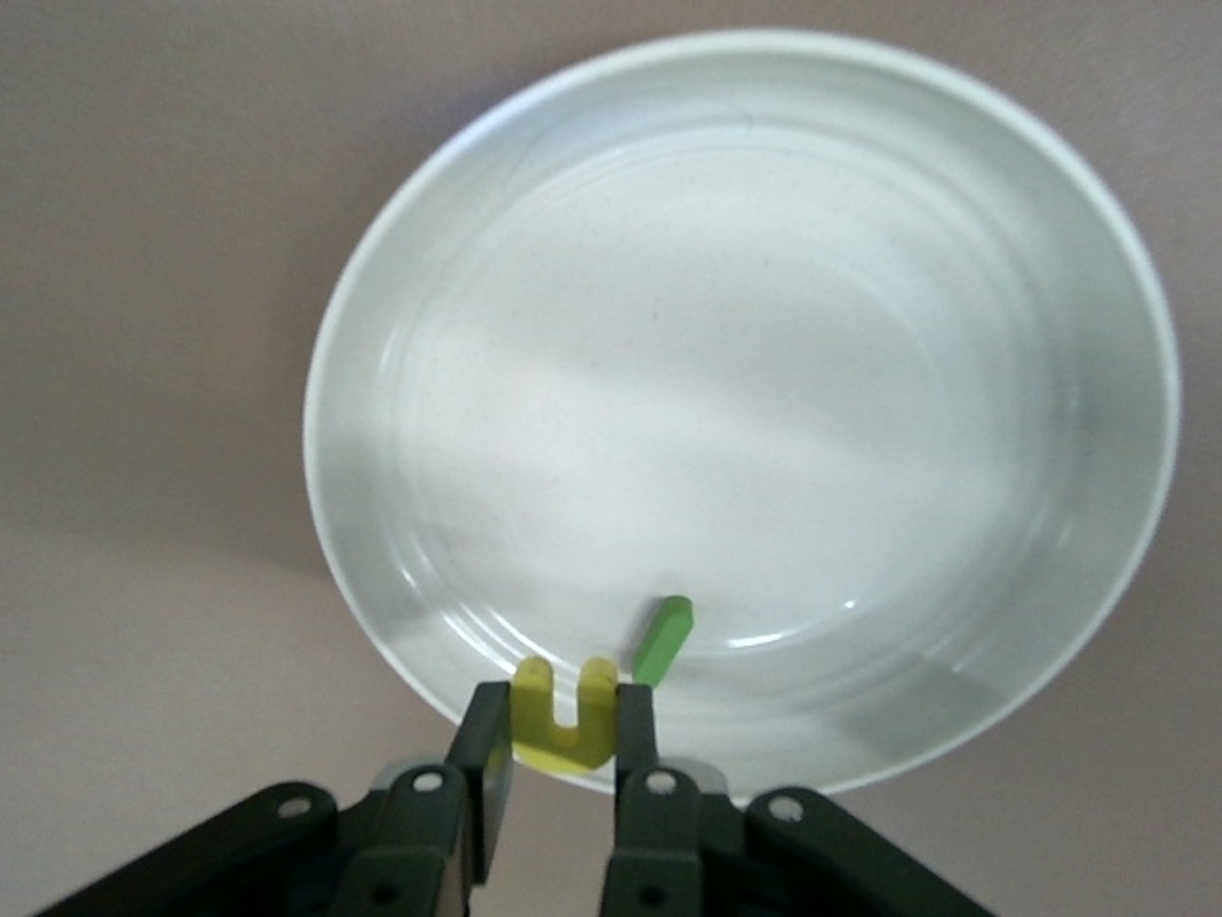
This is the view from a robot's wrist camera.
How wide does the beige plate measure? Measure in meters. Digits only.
0.188
